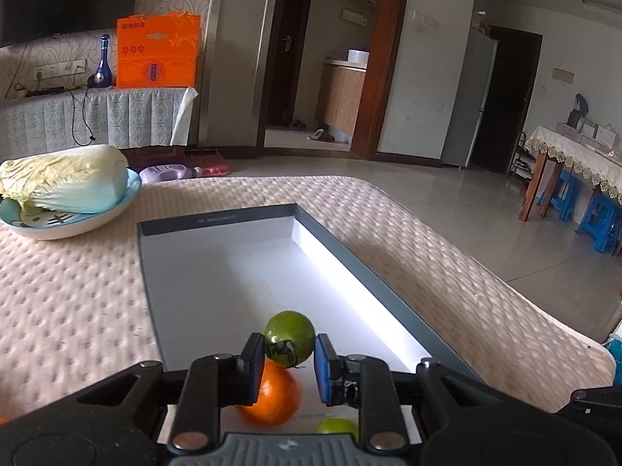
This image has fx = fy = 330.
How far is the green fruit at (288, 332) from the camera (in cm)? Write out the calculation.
Real span ≈ 2.6 cm
Endpoints: (287, 311), (292, 366)
Span in the image = sqrt((292 - 287)^2 + (366 - 311)^2) = 55 px
Depth = focal length * real span / span in the image = 330 * 2.6 / 55 = 15.6 cm
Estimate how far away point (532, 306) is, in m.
0.333
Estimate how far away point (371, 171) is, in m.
2.425
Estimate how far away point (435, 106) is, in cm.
250.8
